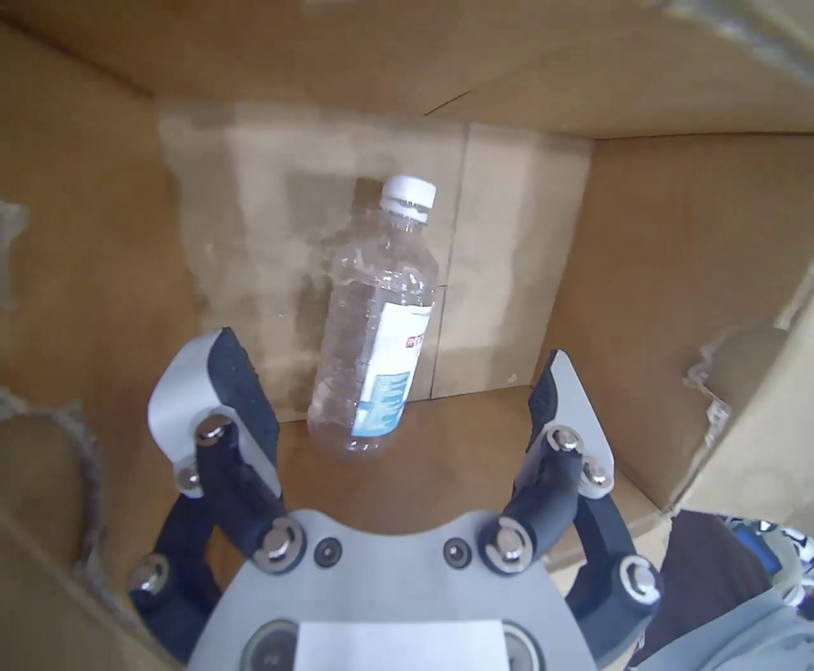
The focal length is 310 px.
Operator: What depth does the camera see the bottle at?
Robot: approximately 16.2 centimeters
Operator: So how long's the bottle?
Robot: approximately 16.7 centimeters
Operator: Would the bottle make it through a 10 centimeters-wide passage?
Robot: yep
